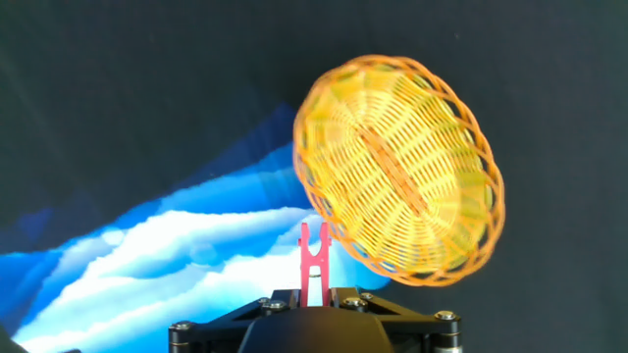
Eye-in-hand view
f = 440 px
Operator: What distance separates the point at column 571, row 99 from the camera? Reply in plain English.
Robot: In this image, the depth of the point at column 571, row 99 is roughly 39.7 centimetres.
Operator: Give an estimate of the distance between the point at column 571, row 99 and the point at column 381, row 57. Reply in plain English.
Robot: The point at column 571, row 99 and the point at column 381, row 57 sit about 19.1 centimetres from each other.
Operator: At what distance from the camera does the point at column 381, row 57 appear? Reply in plain English.
Robot: The point at column 381, row 57 has a depth from the camera of 33.3 centimetres.
Operator: Could you check which is nearer to the camera, the point at column 490, row 270 or the point at column 424, row 78? Reply in plain English.
Robot: Weighing the point at column 490, row 270 against the point at column 424, row 78 for camera distance, the nearer is the point at column 424, row 78.
Operator: Please verify whether the lens is less than 90 centimetres from the point at column 299, row 197. (yes/no)
Robot: Yes.
Operator: The point at column 245, row 168: more than 50 centimetres from the lens or not? (yes/no)
Robot: No.
